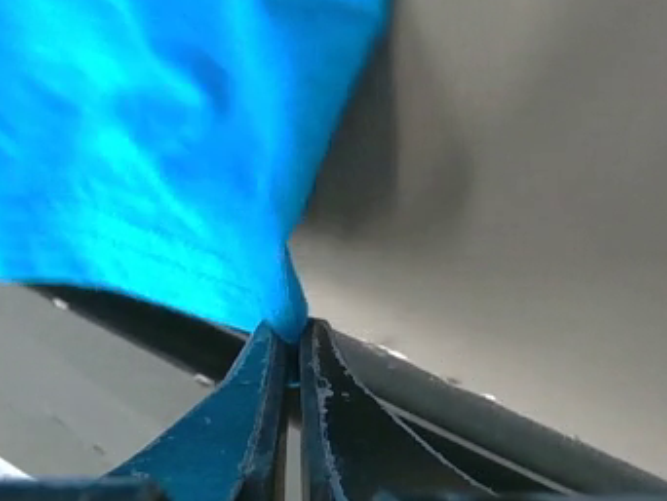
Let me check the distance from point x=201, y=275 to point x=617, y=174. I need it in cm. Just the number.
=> 7.3
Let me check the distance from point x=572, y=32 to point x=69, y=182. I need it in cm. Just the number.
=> 9.4
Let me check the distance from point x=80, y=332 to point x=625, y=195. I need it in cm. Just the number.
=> 16.6
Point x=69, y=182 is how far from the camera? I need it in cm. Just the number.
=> 14.5
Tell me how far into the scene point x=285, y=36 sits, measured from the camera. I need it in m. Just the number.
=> 0.107
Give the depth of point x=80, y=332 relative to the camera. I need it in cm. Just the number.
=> 22.8
